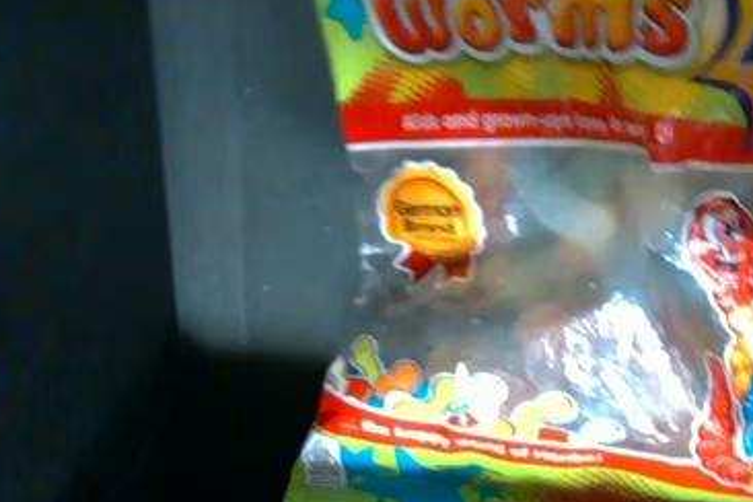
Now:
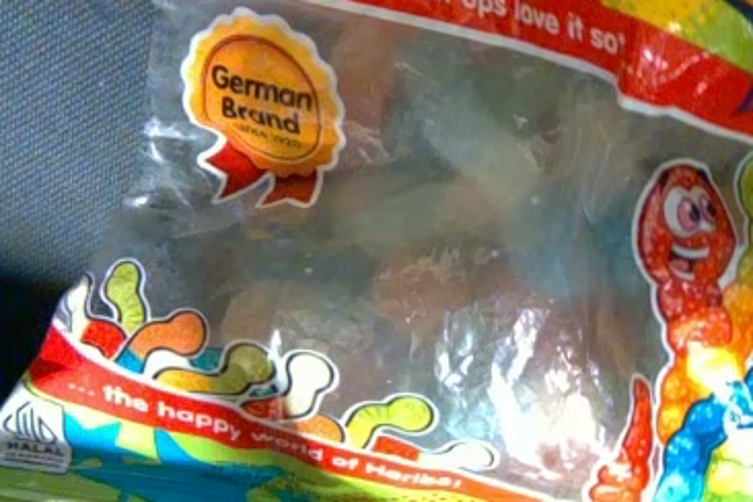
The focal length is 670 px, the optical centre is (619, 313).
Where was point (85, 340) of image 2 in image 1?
[347, 393]
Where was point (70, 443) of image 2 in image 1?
[345, 465]
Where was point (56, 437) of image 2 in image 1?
[337, 462]
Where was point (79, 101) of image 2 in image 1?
[314, 242]
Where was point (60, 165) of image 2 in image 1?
[310, 286]
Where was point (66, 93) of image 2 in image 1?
[306, 239]
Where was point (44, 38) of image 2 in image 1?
[289, 207]
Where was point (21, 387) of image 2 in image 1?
[313, 431]
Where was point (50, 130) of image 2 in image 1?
[301, 265]
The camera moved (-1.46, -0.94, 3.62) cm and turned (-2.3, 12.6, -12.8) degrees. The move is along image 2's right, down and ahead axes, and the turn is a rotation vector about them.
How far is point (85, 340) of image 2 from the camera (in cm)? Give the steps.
Same point in image 1: (347, 393)
Lens distortion: small
Without the rotation = (347, 393) rotated by (2.3, -12.6, 12.8) degrees = (147, 287)
Parallax in x = 147 - 85 = 62 px
Pixels from centre = 147 - 619 = -472 px
Depth = (focal length * move right - pixels from centre * move ahead) / parallax = (670 * (-1.46) - (-472) * 3.62) / 62 = (-978.2 - (-1708.64)) / 62 = 730.44 / 62 = 11.8 cm
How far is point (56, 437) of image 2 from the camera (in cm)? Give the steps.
Same point in image 1: (337, 462)
Lens distortion: too large to triangulate
Depth by eye: about 12.5 cm
